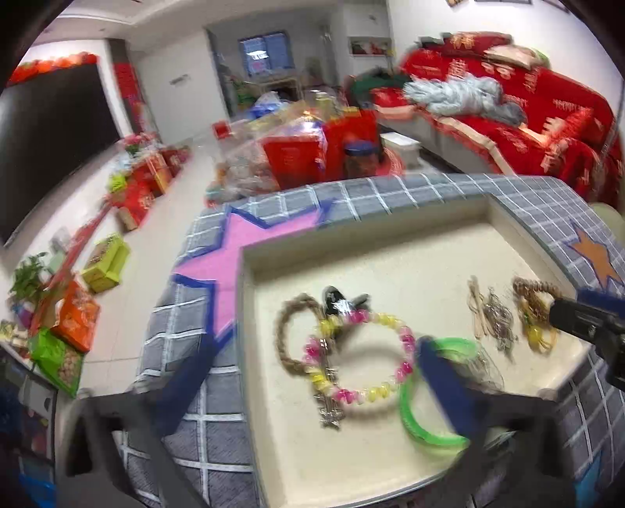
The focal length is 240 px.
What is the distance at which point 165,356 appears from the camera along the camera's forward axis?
180 mm

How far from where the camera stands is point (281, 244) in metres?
0.22

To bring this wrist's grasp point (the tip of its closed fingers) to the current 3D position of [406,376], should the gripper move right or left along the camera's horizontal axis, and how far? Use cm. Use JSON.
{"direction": "right", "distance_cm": 5.5}

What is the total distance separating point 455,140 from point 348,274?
131.9 centimetres

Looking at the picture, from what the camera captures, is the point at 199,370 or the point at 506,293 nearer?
the point at 199,370

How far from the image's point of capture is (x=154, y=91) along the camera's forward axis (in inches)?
104.90

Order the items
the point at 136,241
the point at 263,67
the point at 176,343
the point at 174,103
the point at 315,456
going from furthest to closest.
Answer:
the point at 263,67
the point at 174,103
the point at 136,241
the point at 176,343
the point at 315,456

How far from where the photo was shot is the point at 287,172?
24.33 inches

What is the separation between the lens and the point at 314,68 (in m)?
4.24

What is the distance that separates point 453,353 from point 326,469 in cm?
11.7

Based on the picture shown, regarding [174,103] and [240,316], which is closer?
[240,316]

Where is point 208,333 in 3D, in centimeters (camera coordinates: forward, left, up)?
(19.4, 9.5, -5.9)

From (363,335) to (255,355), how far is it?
82mm

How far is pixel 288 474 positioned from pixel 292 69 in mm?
6250

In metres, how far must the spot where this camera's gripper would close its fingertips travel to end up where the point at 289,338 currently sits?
0.06

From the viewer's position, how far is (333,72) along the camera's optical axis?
397.9 centimetres

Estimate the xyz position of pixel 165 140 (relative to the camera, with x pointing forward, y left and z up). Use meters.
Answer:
(3.296, 2.720, 2.301)

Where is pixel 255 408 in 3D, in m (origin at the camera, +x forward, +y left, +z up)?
(0.129, 0.037, -0.088)

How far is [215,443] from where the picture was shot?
12.8 cm

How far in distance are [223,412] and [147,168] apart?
242.3 centimetres

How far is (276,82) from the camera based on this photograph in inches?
165.98

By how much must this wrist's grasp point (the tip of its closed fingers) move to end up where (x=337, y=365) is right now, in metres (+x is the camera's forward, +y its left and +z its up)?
(0.029, -0.016, -0.034)

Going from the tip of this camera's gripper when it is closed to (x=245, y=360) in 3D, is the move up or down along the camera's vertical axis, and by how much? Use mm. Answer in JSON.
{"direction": "down", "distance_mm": 27}

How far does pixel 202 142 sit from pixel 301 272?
407.1cm

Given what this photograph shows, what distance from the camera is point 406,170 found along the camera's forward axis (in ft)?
4.78

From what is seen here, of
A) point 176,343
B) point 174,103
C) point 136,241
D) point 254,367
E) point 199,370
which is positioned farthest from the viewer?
point 174,103

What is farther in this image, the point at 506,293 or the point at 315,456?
the point at 506,293
